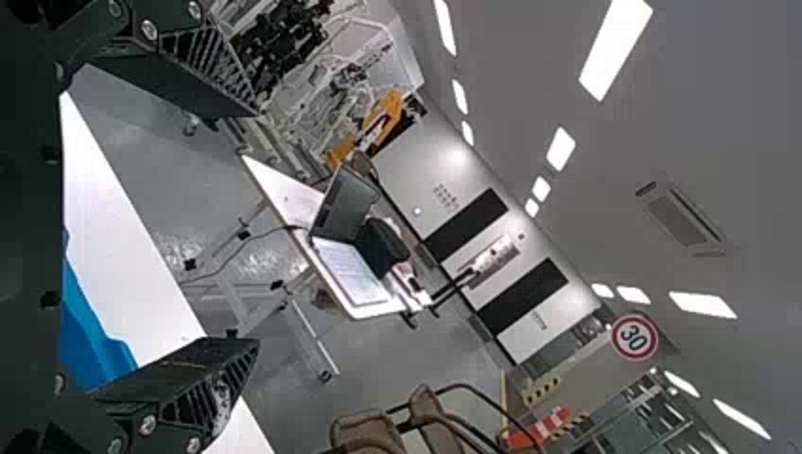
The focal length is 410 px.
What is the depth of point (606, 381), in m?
7.049
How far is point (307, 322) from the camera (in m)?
2.463
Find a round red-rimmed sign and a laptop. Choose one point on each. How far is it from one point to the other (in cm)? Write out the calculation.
Round red-rimmed sign: at (636, 337), depth ≈ 427.3 cm
Laptop: at (352, 193), depth ≈ 131.8 cm
Offset in the image plane ≈ 287.3 cm
Depth offset = 427.3 − 131.8 = 295.5 cm
Distance = √(offset in the image plane² + depth offset²) = √(287.3² + 295.5²) = 412.1 cm
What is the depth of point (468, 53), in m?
5.722
